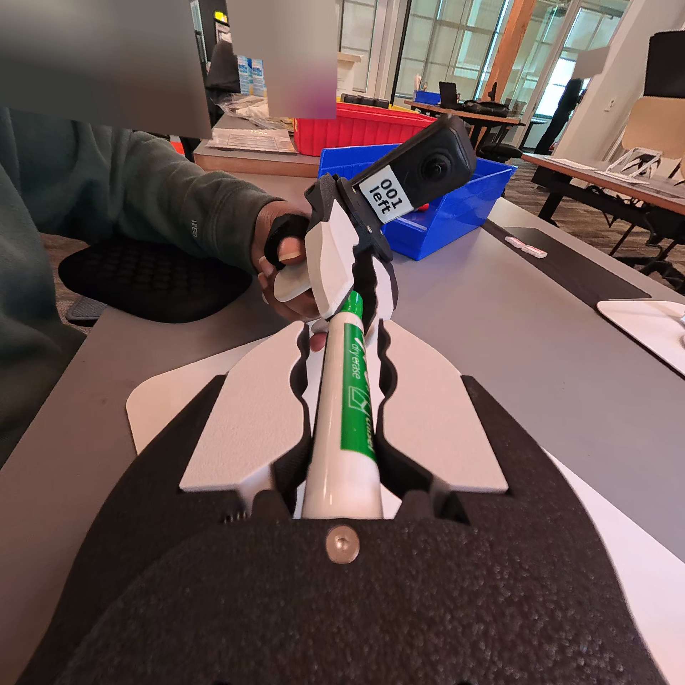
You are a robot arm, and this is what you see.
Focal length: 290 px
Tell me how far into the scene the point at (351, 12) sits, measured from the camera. 486.5 cm
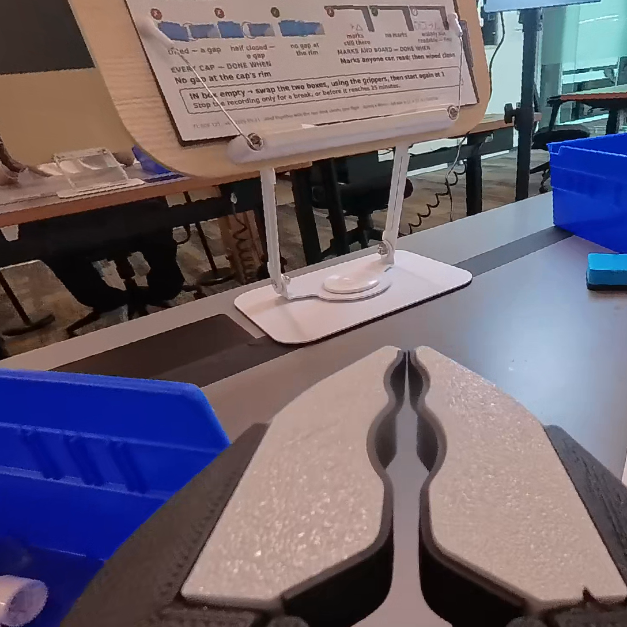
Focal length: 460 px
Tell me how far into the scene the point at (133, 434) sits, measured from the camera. 19.4 cm
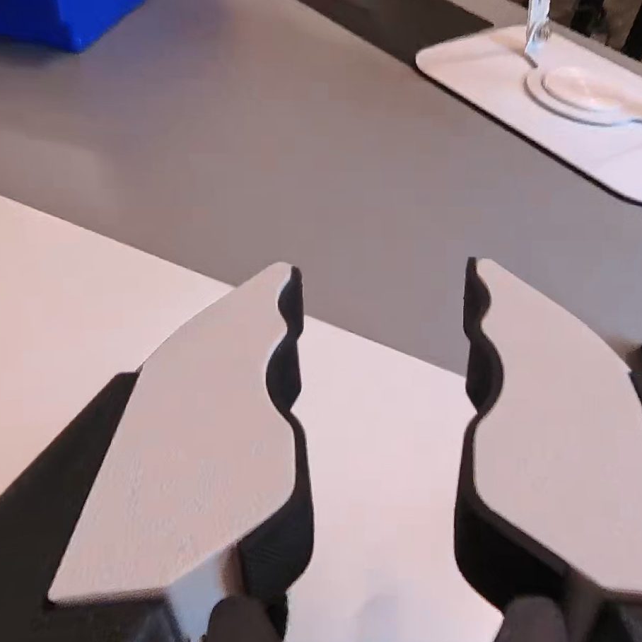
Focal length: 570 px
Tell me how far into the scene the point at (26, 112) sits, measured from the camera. 34.9 cm
